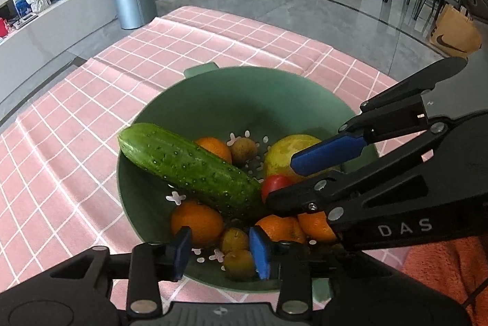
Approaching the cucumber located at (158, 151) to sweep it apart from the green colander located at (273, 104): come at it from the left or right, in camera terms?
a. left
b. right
b
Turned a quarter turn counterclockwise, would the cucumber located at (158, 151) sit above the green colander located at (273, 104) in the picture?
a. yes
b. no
b
